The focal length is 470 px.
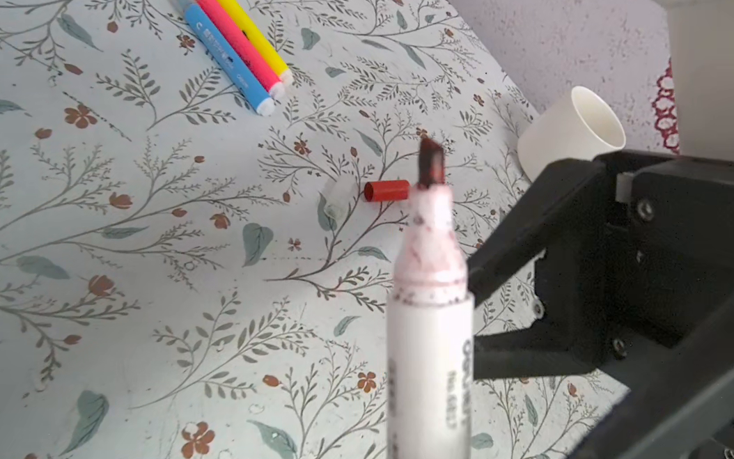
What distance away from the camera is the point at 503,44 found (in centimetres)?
68.1

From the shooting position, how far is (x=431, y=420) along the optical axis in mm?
78

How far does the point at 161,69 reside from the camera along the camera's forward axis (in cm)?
37.1

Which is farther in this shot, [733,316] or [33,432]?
[33,432]

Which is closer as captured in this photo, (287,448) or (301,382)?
(287,448)

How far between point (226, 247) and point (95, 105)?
0.388 feet

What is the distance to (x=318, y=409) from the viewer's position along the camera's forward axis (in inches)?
11.29

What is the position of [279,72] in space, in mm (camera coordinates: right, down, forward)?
(-68, -118, 405)

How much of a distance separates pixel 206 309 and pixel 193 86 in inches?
6.62

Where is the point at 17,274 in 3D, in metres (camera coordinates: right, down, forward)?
(-0.173, 0.023, 0.263)

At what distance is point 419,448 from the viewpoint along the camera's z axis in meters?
0.079

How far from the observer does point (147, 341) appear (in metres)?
0.270

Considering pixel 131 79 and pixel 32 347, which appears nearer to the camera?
pixel 32 347

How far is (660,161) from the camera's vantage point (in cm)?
13.5

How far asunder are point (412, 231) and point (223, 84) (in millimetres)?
345

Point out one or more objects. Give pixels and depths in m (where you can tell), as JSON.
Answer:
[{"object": "clear cap", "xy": [334, 193]}, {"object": "red cap", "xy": [386, 190], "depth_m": 0.392}]

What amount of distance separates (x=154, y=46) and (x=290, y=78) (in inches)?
3.90

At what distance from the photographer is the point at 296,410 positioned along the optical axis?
282mm
